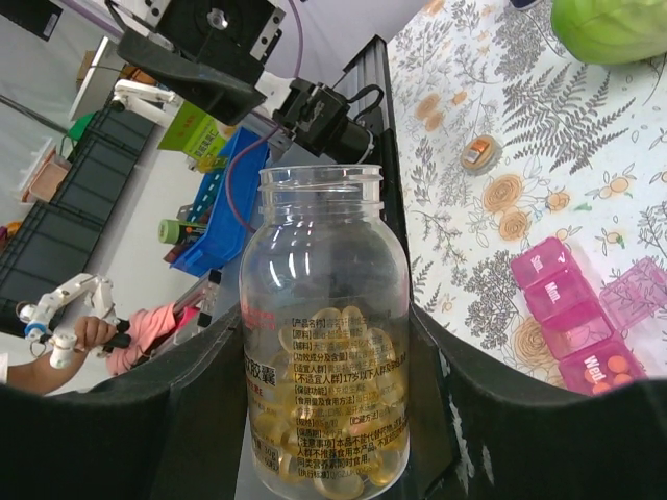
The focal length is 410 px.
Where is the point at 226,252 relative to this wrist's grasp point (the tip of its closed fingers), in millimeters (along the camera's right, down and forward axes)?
(-221, -23, 702)

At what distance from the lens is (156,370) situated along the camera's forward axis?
0.08 m

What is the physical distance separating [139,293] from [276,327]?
2.15 metres

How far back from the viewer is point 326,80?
0.85 meters

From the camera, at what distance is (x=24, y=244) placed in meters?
1.77

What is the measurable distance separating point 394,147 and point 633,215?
1.086 ft

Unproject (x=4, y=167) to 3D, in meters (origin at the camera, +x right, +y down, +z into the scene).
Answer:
(-1.500, -0.398, 1.845)

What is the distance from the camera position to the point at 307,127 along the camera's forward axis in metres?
0.52

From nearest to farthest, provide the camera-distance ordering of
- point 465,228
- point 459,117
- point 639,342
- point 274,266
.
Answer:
point 274,266 → point 639,342 → point 465,228 → point 459,117

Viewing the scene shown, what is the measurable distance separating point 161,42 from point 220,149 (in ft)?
2.47

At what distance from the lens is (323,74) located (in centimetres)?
83.9

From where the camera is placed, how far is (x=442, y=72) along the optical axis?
1.799 ft

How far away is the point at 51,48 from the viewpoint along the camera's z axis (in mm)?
2105

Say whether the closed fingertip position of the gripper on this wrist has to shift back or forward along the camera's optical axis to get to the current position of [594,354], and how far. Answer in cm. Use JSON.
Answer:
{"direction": "forward", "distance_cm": 9.2}

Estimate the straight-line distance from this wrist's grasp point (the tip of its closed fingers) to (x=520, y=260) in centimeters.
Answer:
21.4

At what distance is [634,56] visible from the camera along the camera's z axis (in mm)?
298

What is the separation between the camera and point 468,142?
44.7 cm

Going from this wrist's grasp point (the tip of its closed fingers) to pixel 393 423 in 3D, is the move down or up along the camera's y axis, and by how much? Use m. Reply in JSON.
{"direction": "down", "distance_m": 0.027}

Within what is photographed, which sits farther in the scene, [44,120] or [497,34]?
[44,120]

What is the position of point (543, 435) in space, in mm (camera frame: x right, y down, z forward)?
(26, 22, 50)

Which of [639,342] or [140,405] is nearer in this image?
[140,405]

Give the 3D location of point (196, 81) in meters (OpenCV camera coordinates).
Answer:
(-0.098, -0.123, 0.289)

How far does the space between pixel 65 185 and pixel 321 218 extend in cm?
225.6

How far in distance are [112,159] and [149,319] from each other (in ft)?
5.01

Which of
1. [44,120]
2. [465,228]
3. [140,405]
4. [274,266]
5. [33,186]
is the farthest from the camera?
[44,120]

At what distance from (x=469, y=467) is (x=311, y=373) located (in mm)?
42
